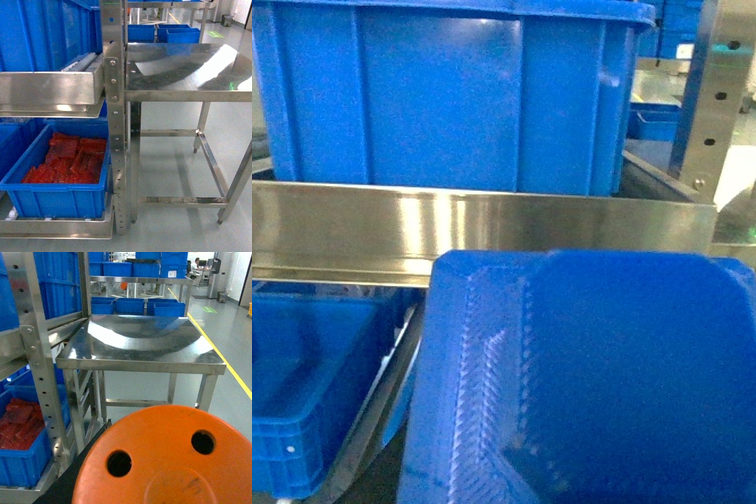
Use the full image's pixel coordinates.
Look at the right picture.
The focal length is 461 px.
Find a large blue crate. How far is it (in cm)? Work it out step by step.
Position in the image: (440, 96)
Edge pixels: (261, 98), (629, 98)
Apparent size = 629 - 261 = 368 px
Real size ≈ 31.6 cm
Distance from the camera = focal length · real size / apparent size = 461 · 31.6 / 368 = 39.6 cm
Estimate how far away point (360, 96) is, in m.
0.380
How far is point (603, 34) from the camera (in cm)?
36.3
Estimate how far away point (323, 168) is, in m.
0.416
